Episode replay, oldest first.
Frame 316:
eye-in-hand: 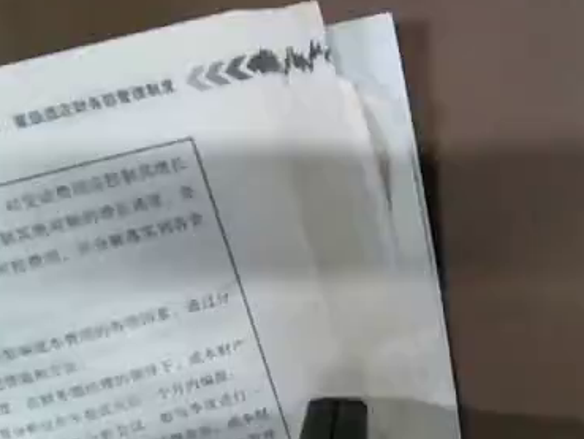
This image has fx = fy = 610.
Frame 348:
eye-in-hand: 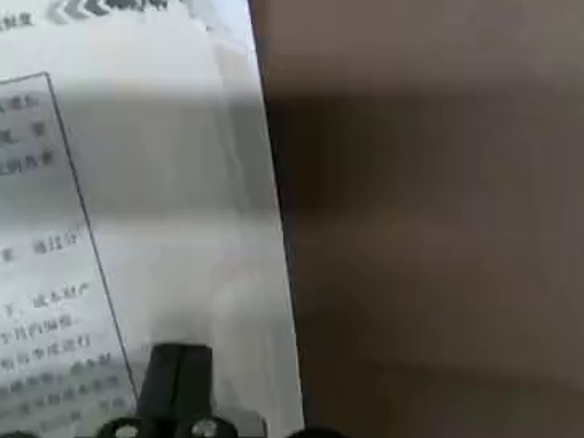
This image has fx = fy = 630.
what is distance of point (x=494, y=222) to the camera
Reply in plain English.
Measured from the camera, point (x=494, y=222) is 0.141 metres away.
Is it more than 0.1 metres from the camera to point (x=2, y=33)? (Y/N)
Y
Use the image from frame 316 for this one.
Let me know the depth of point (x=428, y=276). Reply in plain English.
From the lens, point (x=428, y=276) is about 0.141 metres away.
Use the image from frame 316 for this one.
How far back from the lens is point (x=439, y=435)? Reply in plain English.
Point (x=439, y=435) is at a depth of 0.147 metres.
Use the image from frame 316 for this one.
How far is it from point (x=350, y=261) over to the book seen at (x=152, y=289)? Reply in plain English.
The actual distance between point (x=350, y=261) and the book seen at (x=152, y=289) is close to 0.047 metres.
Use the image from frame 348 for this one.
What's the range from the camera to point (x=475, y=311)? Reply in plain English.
The picture puts point (x=475, y=311) at a depth of 0.147 metres.
